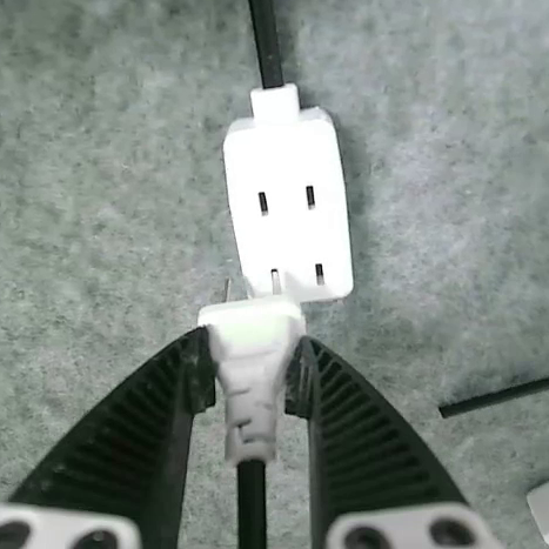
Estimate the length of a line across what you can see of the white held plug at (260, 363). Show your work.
True size ≈ 3.2 cm
Opposite edges: (247, 300), (276, 440)
Size in pixels = √((276 - 247)² + (440 - 300)²) = 143 px
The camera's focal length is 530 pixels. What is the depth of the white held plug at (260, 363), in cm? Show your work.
Distance from the camera = focal length × true size / size in pixels = 530 × 3.2 / 143 = 11.9 cm
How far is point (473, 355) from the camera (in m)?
0.174
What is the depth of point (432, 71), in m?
0.137
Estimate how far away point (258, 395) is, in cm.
11.5
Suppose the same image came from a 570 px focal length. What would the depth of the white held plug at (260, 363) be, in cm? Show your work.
Distance from the camera = focal length × true size / size in pixels = 570 × 3.2 / 143 = 12.8 cm
